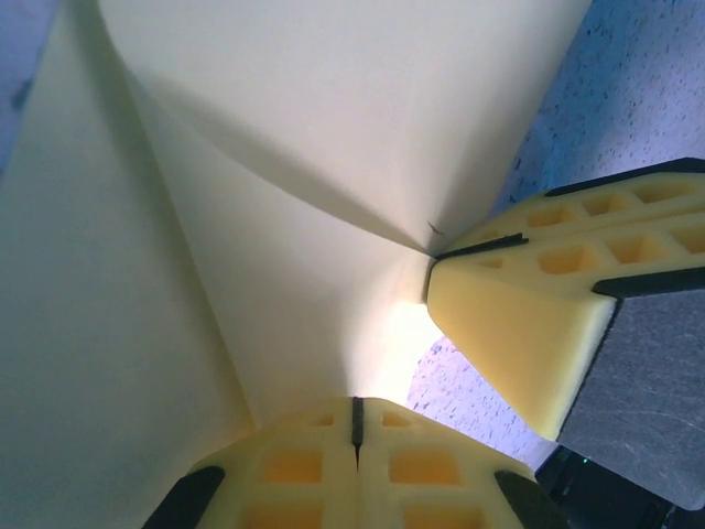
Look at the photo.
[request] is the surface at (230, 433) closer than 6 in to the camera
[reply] yep
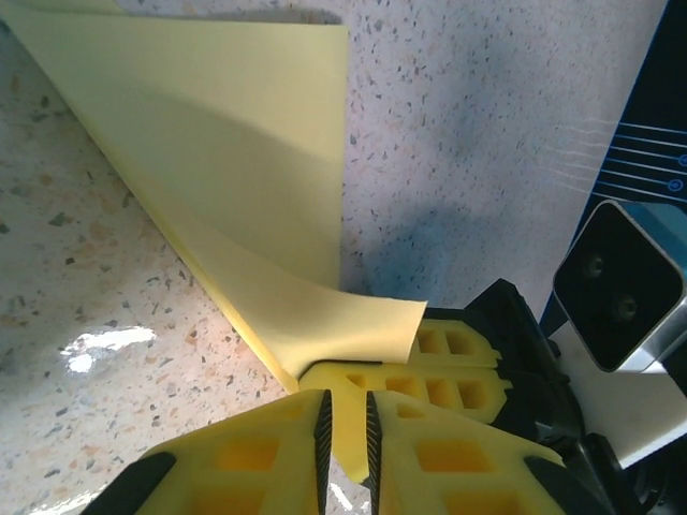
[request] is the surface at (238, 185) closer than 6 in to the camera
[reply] yep
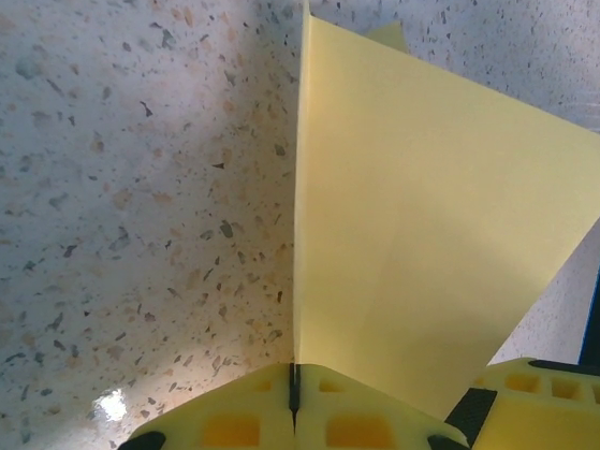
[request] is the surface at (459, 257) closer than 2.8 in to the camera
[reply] nope
